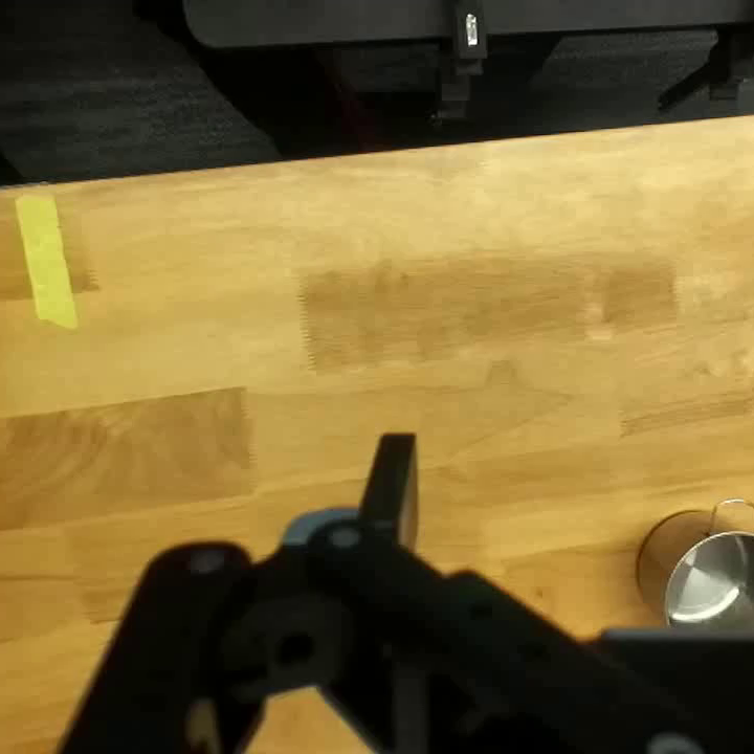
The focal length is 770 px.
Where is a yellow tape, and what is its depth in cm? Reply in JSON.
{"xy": [47, 261], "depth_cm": 51.5}
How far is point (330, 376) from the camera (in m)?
0.544
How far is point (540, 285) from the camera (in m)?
0.555
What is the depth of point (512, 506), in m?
0.568
